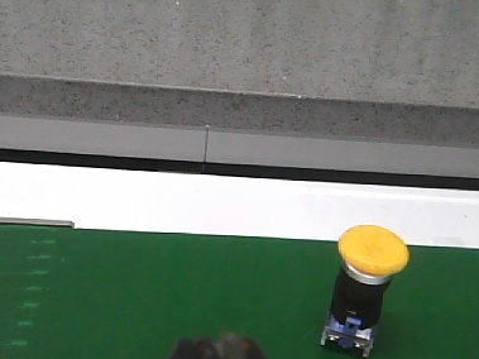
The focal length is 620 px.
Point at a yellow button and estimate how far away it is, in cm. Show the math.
Location: (373, 249)
Edge pixels: (339, 250), (407, 250)
Size in the image = 407 - 339 = 68 px
Actual size ≈ 3.7 cm
Distance from the camera = focal length * actual size / size in the image = 620 * 3.7 / 68 = 33.7 cm
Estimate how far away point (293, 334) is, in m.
0.387
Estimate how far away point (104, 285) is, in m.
0.407
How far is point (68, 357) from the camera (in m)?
0.363
